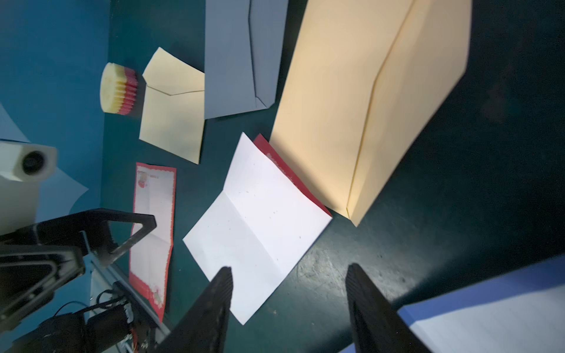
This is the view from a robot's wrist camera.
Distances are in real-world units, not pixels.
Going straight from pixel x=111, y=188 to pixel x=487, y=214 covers 71.6 centimetres.
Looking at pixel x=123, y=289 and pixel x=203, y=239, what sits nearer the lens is pixel x=203, y=239.
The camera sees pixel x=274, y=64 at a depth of 22.1 centimetres.
